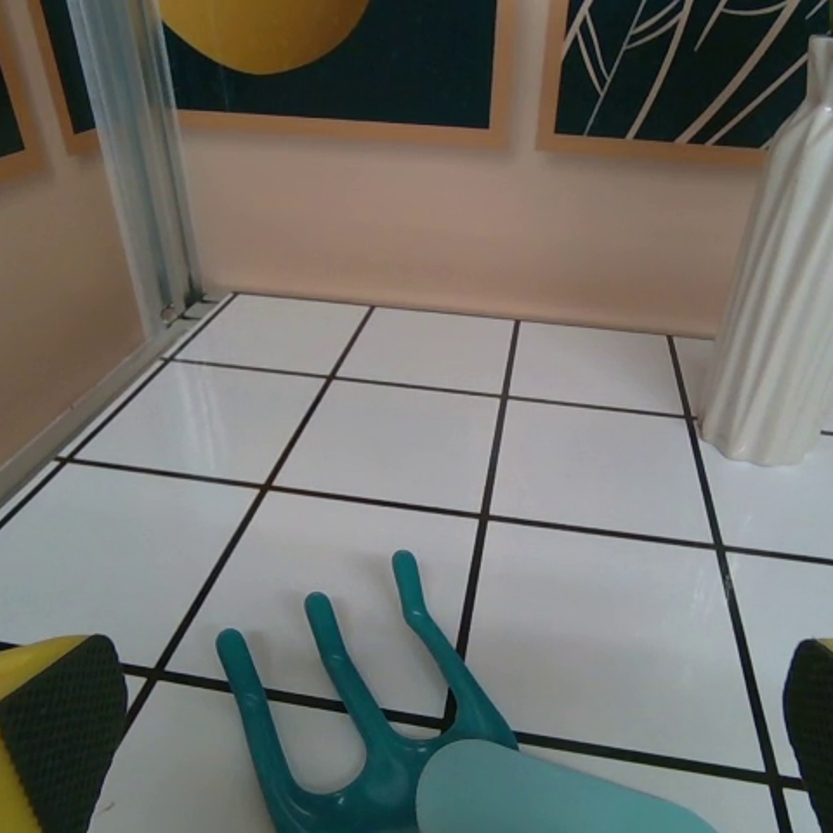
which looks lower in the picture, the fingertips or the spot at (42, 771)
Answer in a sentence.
In the picture, the spot at (42, 771) appears lower than the fingertips.
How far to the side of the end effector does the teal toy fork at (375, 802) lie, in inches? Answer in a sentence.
Compared with the fingertips, the teal toy fork at (375, 802) sits off to the side by 0.8 inches left.
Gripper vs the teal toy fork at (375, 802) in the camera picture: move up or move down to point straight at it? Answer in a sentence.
For the fingers to point right at the teal toy fork at (375, 802), the wrist-cam view says move down.
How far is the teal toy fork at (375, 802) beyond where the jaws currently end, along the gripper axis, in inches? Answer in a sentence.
Counting only the direction the gripper points, the teal toy fork at (375, 802) is ahead of the jaw tips by 2.1 inches.
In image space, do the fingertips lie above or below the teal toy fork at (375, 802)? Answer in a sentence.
The fingertips appear above the teal toy fork at (375, 802) in the camera image.
